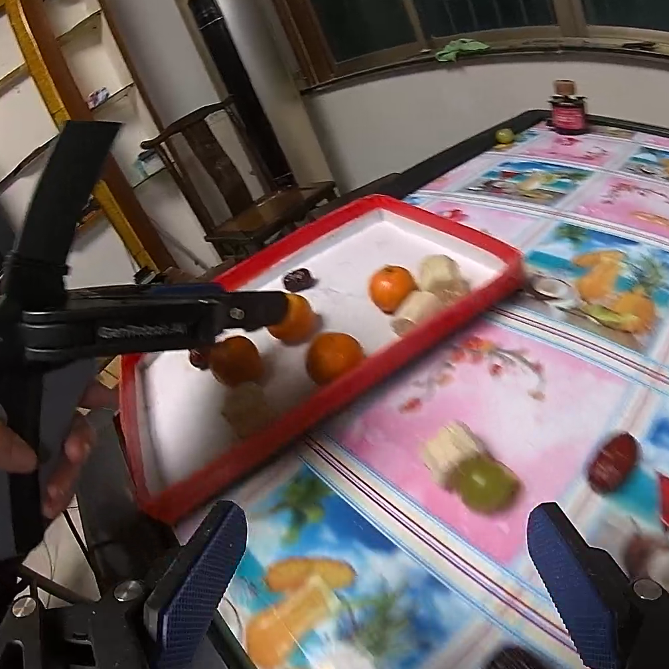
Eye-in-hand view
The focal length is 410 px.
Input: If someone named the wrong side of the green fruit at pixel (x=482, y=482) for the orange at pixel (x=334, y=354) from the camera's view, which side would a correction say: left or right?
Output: left
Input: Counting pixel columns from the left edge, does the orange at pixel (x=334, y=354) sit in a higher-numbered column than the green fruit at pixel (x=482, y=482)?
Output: no
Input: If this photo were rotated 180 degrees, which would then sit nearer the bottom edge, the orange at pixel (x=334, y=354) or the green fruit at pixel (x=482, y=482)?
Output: the orange
